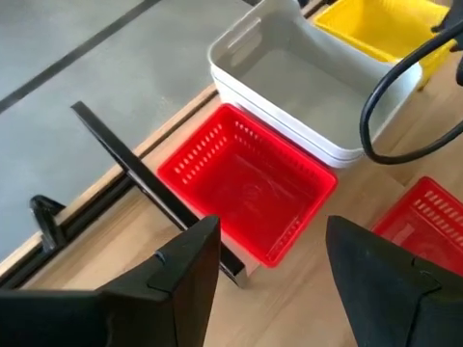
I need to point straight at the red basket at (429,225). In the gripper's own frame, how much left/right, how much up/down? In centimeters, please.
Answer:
21.4 centimeters right; 13.6 centimeters down
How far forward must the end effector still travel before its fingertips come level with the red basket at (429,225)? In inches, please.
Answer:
9.9 inches
